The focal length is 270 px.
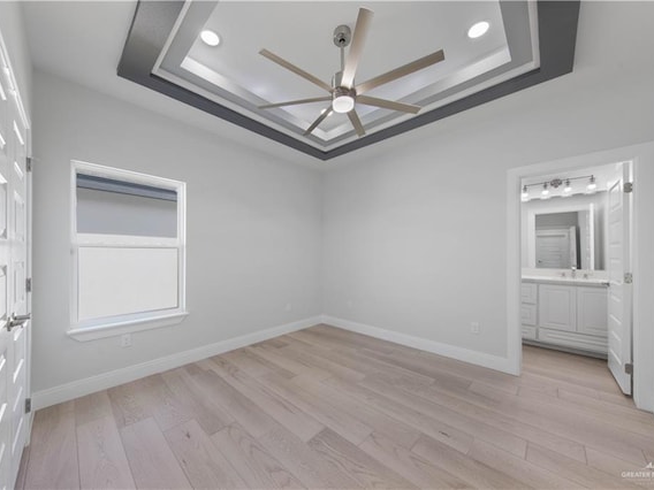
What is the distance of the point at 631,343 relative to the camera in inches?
93.7

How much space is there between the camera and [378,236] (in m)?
4.03

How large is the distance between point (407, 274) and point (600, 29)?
272cm

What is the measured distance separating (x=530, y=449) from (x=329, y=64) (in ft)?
10.9

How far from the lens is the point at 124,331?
8.31 ft

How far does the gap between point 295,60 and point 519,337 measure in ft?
11.6

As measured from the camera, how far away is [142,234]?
111 inches

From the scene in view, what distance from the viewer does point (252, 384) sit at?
255cm

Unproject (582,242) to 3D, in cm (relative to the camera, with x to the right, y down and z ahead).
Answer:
(361, -4, 393)

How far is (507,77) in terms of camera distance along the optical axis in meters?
2.37

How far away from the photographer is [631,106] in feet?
7.70

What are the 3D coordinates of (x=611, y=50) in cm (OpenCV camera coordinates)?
(210, -144, 205)

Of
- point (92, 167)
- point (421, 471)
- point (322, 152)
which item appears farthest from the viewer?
point (322, 152)

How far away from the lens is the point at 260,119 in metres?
3.04

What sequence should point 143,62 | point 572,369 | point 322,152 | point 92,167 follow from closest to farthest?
point 143,62
point 92,167
point 572,369
point 322,152

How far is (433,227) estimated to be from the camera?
347 cm

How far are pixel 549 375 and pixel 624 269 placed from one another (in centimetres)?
124

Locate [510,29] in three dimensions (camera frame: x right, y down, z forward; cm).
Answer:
(124, -147, 186)

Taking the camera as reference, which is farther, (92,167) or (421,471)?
(92,167)

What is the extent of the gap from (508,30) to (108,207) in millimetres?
3702

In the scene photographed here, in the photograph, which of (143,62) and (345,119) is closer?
(143,62)

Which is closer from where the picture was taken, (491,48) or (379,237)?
(491,48)

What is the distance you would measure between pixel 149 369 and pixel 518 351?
3.79 m
